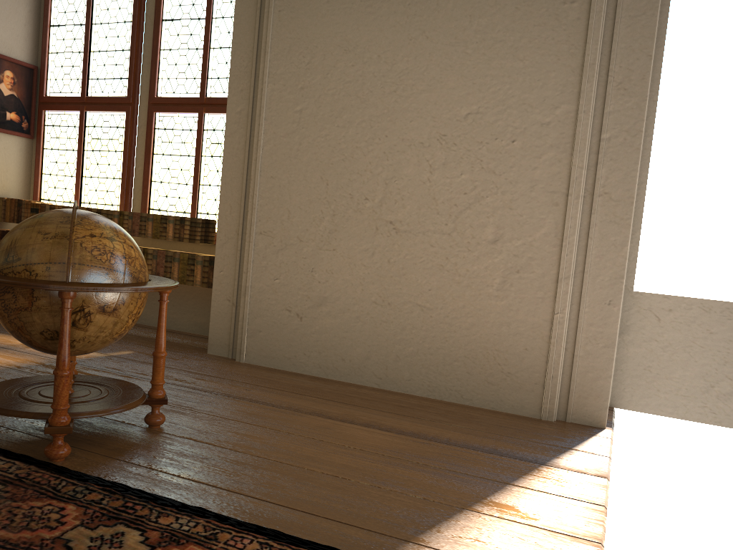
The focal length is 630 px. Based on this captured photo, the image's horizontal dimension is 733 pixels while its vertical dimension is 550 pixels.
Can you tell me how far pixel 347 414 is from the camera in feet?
16.4

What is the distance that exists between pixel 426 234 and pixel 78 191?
207 inches

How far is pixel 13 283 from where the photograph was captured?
3321 millimetres

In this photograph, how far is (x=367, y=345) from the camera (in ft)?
19.7

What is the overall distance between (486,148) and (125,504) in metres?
4.02

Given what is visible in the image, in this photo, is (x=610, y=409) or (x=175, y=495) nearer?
(x=175, y=495)

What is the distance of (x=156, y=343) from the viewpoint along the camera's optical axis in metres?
4.17

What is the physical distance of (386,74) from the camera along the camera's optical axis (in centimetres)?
585

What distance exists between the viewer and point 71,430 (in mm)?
3464

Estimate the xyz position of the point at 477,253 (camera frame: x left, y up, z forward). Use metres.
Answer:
(-0.97, 0.30, 5.58)

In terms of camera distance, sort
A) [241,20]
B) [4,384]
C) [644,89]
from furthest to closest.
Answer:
[241,20] → [644,89] → [4,384]

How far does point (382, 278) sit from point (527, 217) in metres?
1.42

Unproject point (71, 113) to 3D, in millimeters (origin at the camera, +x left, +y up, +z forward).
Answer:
(4010, 2365, 8620)

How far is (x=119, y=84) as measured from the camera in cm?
828

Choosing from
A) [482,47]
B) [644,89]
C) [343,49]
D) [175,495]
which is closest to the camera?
[175,495]

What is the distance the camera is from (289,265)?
6.30 metres

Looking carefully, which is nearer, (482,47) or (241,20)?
(482,47)

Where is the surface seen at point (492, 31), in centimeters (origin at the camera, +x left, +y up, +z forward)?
(-109, 221, 547)

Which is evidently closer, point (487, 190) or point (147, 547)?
point (147, 547)

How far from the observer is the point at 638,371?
6035 mm

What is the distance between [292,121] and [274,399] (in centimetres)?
274

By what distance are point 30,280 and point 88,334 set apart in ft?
1.52

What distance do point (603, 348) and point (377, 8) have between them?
12.0 ft
